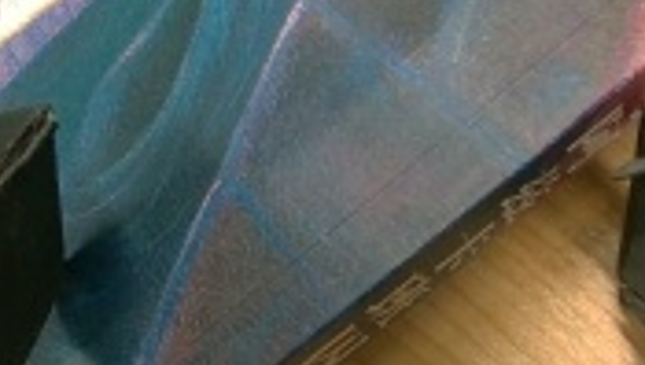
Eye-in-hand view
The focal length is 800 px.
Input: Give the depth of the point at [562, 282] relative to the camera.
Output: 0.126 metres
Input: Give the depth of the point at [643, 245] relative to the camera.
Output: 0.088 metres
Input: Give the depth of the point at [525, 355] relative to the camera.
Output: 0.123 metres
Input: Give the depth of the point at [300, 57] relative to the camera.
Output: 0.098 metres
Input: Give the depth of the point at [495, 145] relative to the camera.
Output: 0.087 metres
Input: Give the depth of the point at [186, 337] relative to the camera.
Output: 0.092 metres
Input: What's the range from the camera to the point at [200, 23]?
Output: 0.105 metres
